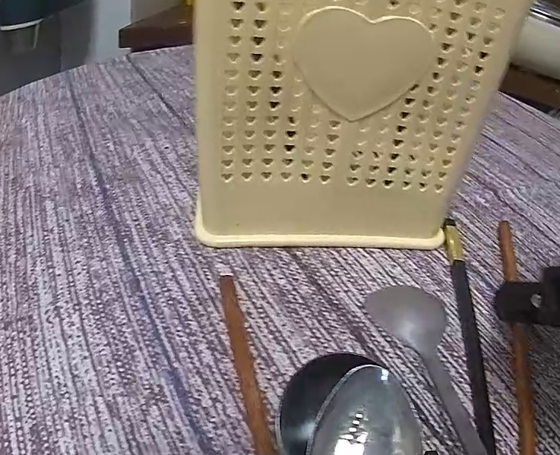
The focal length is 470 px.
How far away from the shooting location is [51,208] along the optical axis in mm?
255

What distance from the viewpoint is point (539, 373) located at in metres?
0.17

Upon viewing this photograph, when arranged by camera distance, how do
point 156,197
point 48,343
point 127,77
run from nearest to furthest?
point 48,343, point 156,197, point 127,77

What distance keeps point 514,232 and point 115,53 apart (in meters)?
0.83

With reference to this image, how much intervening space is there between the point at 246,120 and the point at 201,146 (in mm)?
23

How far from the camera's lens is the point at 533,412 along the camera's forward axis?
0.514 ft

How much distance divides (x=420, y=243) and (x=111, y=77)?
0.39 metres

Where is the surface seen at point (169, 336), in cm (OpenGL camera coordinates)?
(-4.5, -4.2, -18.0)

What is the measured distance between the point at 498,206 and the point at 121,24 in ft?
2.62

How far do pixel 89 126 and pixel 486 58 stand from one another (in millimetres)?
293

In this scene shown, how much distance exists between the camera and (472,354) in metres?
0.18

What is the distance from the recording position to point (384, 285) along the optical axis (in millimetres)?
214

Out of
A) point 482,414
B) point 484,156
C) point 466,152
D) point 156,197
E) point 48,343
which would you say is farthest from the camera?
point 484,156

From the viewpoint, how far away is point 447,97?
0.19 metres

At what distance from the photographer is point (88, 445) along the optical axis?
13.7cm

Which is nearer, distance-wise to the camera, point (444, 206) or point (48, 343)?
point (48, 343)

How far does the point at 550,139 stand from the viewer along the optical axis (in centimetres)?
43.7

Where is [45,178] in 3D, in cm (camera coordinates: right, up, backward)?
(-15.6, 4.1, -28.5)

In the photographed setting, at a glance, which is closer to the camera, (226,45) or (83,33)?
(226,45)

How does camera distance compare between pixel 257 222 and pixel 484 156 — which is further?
pixel 484 156

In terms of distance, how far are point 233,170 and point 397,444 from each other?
5.42 inches

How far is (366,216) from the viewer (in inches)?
9.04

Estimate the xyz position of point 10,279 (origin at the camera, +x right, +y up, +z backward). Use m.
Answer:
(-0.134, -0.017, -0.203)
